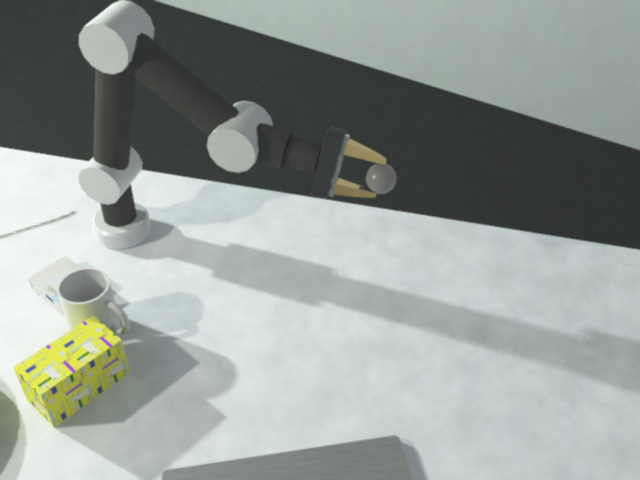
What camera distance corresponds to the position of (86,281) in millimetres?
1023

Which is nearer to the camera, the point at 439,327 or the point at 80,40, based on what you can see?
the point at 80,40

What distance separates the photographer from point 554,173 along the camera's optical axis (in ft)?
8.90

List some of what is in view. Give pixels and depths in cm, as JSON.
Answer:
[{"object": "box", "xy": [72, 370], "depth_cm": 89.5}, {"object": "mug", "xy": [87, 290], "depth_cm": 103.5}]

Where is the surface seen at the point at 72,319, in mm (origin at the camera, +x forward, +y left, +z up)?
(981, 350, -113)

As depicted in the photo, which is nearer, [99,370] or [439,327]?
[99,370]

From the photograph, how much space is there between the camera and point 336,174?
988mm

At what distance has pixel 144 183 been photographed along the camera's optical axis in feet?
4.31

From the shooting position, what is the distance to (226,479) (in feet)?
2.80

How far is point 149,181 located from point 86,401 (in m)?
0.50

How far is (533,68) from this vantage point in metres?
2.90

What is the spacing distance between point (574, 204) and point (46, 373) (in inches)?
84.31

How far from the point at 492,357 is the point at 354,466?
28.4 cm

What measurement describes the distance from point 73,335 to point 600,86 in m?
2.48

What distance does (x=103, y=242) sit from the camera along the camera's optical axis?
1.17m

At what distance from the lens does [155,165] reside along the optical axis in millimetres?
2668

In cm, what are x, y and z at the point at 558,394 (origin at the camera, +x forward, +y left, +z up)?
(98.0, -33.7, -21.8)

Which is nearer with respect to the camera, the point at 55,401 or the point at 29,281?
the point at 55,401
